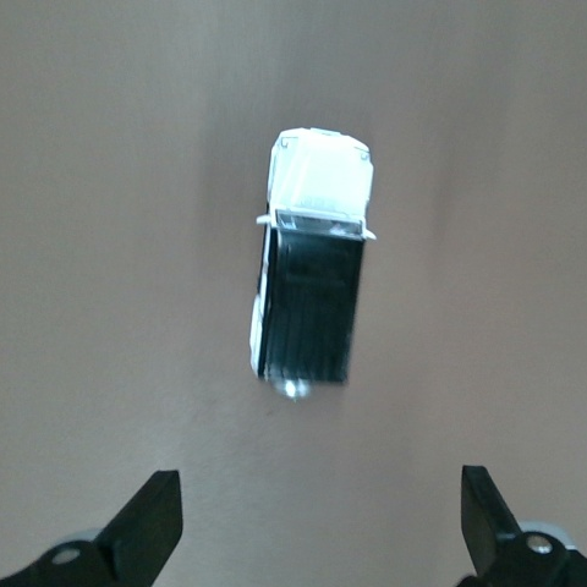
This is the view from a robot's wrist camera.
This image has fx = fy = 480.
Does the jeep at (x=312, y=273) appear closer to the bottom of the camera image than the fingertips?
no
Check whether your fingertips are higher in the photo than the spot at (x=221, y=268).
no
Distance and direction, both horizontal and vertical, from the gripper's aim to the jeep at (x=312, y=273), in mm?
left 8 and up 69
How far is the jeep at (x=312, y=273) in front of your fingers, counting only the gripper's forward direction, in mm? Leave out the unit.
51
